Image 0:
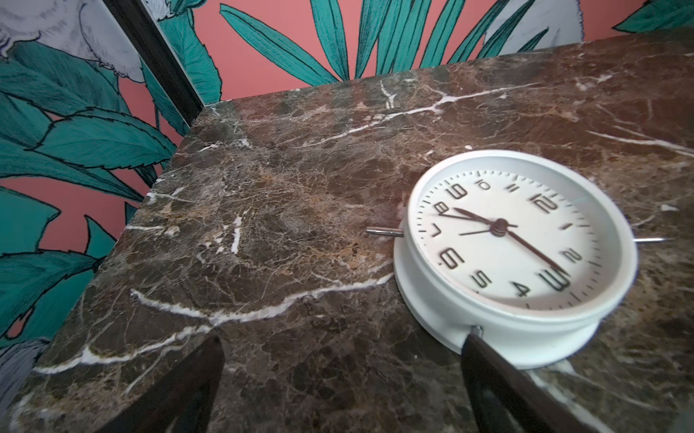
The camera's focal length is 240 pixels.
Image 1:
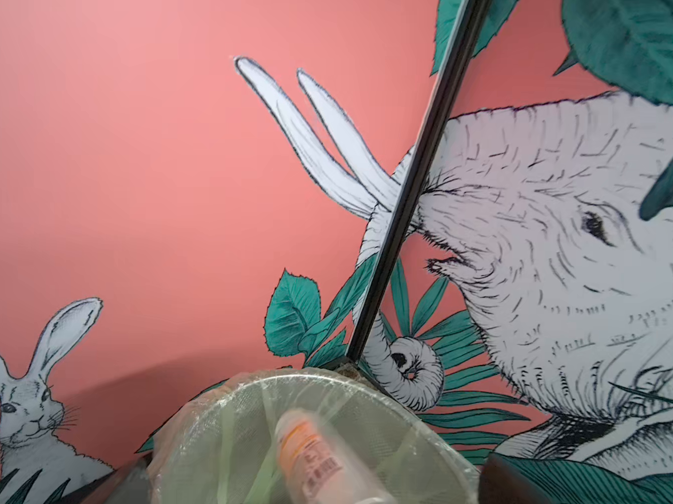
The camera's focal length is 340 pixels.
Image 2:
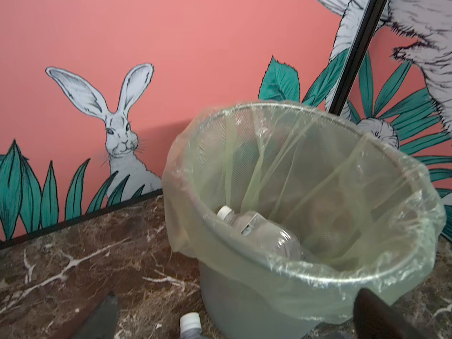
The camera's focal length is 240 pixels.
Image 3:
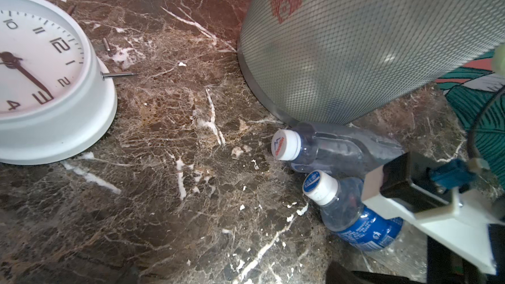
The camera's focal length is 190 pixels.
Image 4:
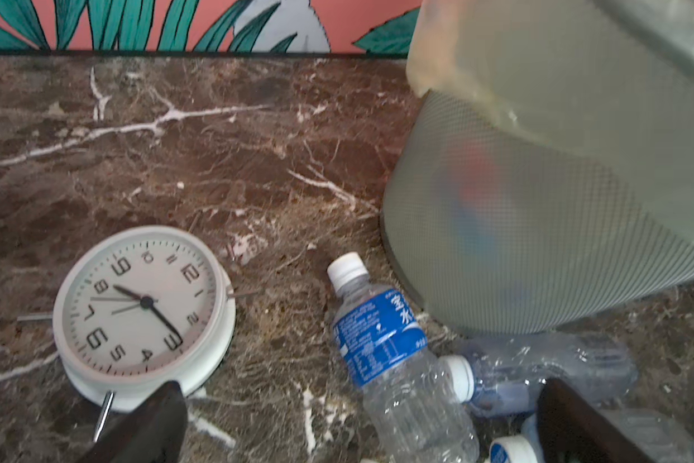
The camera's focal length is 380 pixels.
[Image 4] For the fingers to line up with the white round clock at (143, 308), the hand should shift 14.2cm to the left.
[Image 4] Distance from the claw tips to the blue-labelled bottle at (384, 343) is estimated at 18.7cm.
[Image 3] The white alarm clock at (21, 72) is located 18.6cm from the end effector's fingertips.
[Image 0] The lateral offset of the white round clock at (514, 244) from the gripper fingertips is 9.4cm to the right.
